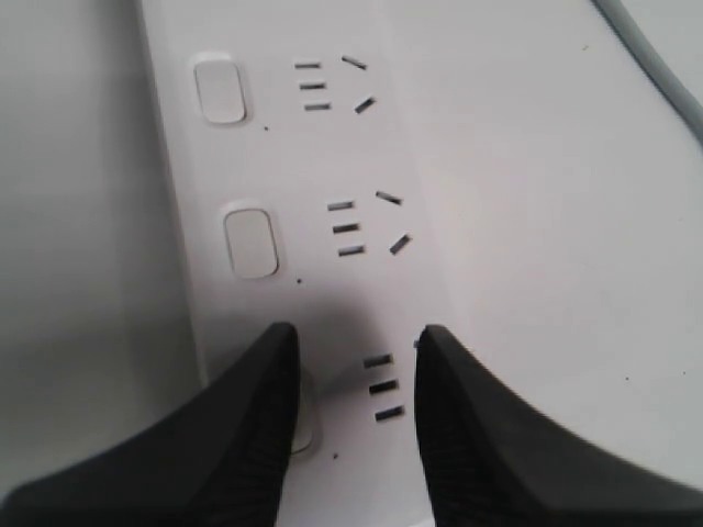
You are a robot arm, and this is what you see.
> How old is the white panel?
Can't tell from the photo.
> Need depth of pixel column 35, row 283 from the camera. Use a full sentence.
Measured from the camera, pixel column 35, row 283 is 14.4 centimeters away.
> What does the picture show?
Two dark gripper fingers reach over a white power strip with sockets and buttons, lying on a pale surface near a grey cord.
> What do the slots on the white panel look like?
They are short dark slits in repeating groups, with three stacked level ones beside two slanted ones.
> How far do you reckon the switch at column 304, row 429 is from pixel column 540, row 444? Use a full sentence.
The real-world distance between the switch at column 304, row 429 and pixel column 540, row 444 is approximately 6.9 centimeters.
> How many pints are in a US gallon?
Eight pints.
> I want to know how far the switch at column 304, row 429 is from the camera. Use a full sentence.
From the viewpoint of this photo, the switch at column 304, row 429 is 12.7 centimeters away.
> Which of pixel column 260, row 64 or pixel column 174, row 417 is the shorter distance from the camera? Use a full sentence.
In the comparison between pixel column 260, row 64 and pixel column 174, row 417, the closer to the camera is pixel column 174, row 417.
